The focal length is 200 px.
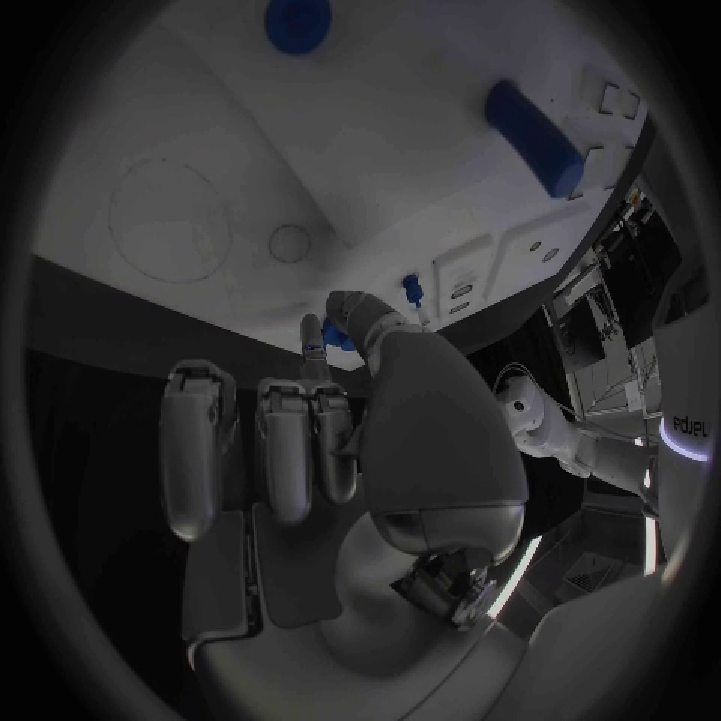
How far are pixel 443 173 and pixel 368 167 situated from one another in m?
0.03

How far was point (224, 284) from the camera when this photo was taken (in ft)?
0.34

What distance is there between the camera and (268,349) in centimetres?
19.7

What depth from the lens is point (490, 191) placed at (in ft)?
0.30

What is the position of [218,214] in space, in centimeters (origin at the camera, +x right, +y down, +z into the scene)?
(-6.2, -5.2, 6.7)

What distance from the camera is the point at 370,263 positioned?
131mm

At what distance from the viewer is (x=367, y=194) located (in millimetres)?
73

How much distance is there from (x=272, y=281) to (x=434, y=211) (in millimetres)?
106

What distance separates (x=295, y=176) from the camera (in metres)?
0.07

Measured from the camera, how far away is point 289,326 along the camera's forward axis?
0.17 meters

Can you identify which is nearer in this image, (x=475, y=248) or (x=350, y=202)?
(x=350, y=202)

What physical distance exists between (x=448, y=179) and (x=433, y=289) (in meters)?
0.12

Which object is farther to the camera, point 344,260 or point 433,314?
point 433,314

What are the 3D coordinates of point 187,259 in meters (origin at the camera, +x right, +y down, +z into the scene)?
(-0.089, -0.042, 0.077)

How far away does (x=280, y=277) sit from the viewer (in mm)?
117

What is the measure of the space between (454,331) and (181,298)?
14.72 inches

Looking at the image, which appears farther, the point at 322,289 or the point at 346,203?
the point at 322,289

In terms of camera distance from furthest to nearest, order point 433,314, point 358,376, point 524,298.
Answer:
point 358,376, point 524,298, point 433,314

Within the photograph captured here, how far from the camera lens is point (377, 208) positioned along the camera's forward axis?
3.17 inches

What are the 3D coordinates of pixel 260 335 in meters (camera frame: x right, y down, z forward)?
(-0.088, -0.017, 0.170)

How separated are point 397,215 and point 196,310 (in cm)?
13.7

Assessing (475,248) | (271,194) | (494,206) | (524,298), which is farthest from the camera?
(524,298)

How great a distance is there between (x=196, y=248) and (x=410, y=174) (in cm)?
10.5
